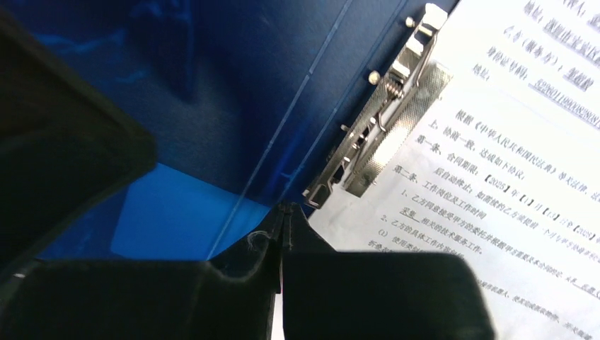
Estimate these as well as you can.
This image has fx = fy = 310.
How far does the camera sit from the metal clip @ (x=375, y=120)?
approx. 13.6 centimetres

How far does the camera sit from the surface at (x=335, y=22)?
approx. 11.9 centimetres

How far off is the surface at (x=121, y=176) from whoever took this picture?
approx. 8.7 centimetres

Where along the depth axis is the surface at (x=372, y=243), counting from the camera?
approx. 17.3 centimetres

